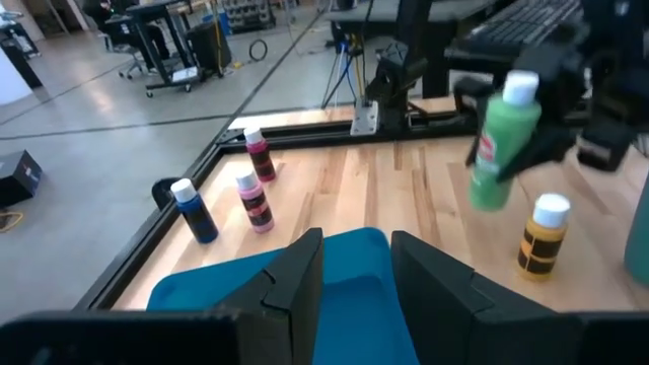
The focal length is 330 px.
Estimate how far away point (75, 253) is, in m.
1.906
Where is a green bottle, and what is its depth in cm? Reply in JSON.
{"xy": [512, 116], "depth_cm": 32.4}
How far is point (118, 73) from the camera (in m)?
4.967
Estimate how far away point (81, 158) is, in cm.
290.7
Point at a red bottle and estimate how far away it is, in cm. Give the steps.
Pixel: (256, 142)
Edges: (250, 126), (269, 181)
Span in pixels = sqrt((269 - 250)^2 + (181 - 126)^2) = 58 px
Real span: about 10.4 cm
Depth = focal length * real span / span in pixels = 330 * 10.4 / 58 = 59.2 cm
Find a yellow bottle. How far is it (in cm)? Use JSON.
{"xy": [546, 226], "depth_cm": 30.8}
